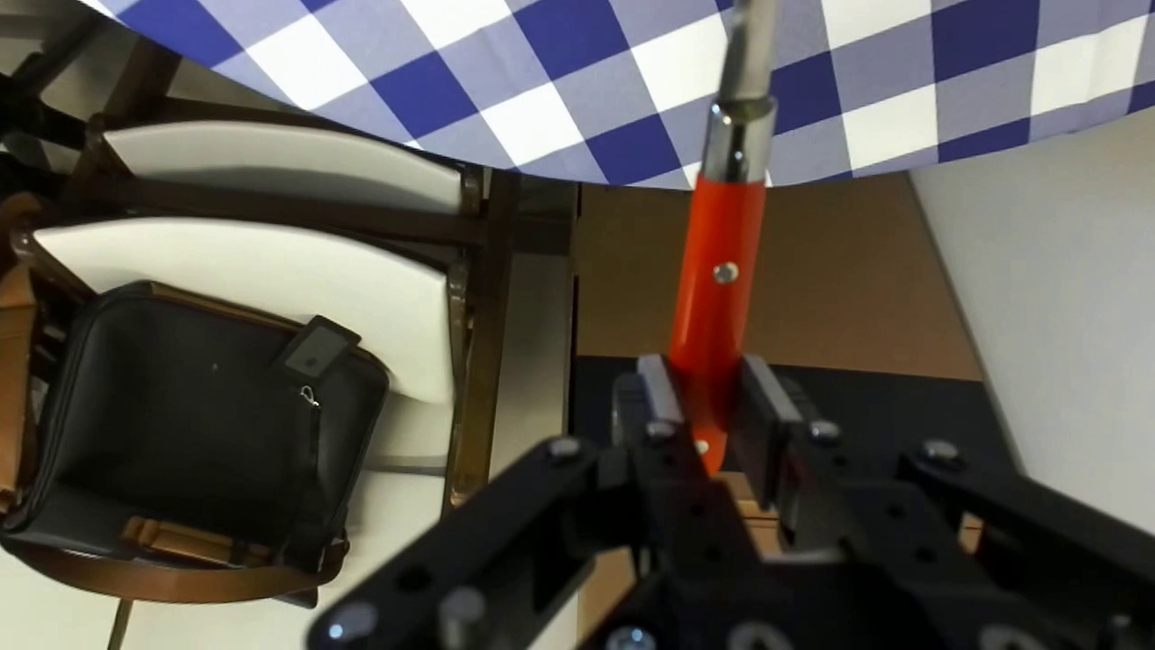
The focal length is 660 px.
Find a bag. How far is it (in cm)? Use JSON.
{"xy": [178, 477], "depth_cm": 79.2}
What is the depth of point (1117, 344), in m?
0.68
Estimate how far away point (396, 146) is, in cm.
78.8
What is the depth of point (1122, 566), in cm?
9.5
